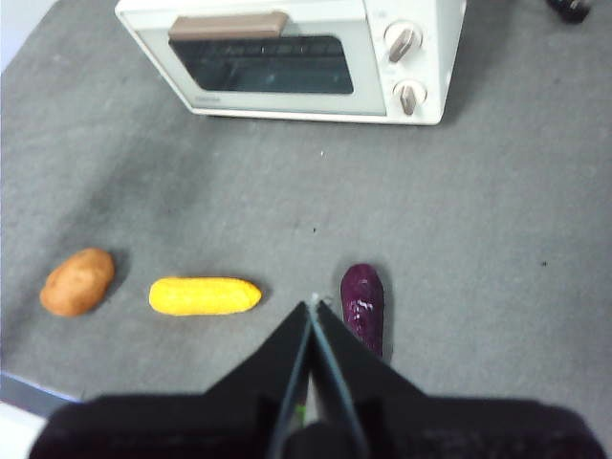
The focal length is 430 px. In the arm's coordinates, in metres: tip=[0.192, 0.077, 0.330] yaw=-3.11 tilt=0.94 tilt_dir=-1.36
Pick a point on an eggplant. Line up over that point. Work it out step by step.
Eggplant: pixel (363, 300)
Going straight down, the gripper lands at: (390, 432)
Gap right in the image ≈ -0.012 m
Gap up in the image ≈ 0.111 m
Image right, in the arm's axes = (cos(yaw), sin(yaw)) = (cos(-3.11), sin(-3.11)) = (-1.000, -0.032)
Image up, in the arm's axes = (-sin(yaw), cos(yaw)) = (0.032, -1.000)
Move = gap right · image right + gap up · image up = -0.012 · (-1.000, -0.032) + 0.111 · (0.032, -1.000) = (0.016, -0.111) m
Goal = tip + move = (0.192, 0.077) + (0.016, -0.111) = (0.208, -0.034) m
Distance to move = √(0.016² + (-0.111)²) = 0.112 m
Lined up before moving (within 0.02 m)? 0.112 ≥ 0.02, so no
